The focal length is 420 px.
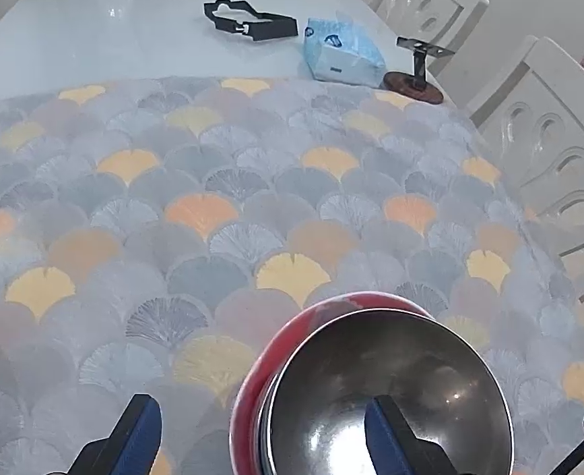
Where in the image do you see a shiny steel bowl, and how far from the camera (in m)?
[448, 397], 0.182 m

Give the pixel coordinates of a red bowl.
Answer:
[264,386]

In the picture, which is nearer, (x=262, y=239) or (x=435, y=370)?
(x=435, y=370)

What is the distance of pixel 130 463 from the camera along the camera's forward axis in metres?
0.079

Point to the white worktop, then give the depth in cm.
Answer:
(143,21), 60.0 cm

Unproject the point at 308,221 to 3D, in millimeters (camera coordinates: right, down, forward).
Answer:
(14, -14, 353)

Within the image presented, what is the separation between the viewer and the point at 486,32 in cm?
119.6

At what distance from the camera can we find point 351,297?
8.69 inches

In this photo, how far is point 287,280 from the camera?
31.1 centimetres

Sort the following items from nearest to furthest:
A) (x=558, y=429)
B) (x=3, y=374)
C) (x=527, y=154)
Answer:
(x=3, y=374)
(x=558, y=429)
(x=527, y=154)

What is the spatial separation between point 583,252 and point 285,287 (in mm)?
405

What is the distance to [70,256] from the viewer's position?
0.946 feet

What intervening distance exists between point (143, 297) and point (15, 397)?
0.117 metres

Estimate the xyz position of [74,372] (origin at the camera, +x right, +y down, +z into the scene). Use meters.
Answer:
(-0.143, 0.085, 0.234)

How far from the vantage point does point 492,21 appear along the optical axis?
116.1 centimetres

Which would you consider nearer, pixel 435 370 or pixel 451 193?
pixel 435 370

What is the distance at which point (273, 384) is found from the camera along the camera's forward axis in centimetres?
15.7

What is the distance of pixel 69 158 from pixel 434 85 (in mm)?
539

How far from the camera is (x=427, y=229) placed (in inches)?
14.86

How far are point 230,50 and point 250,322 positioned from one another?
1.418 ft
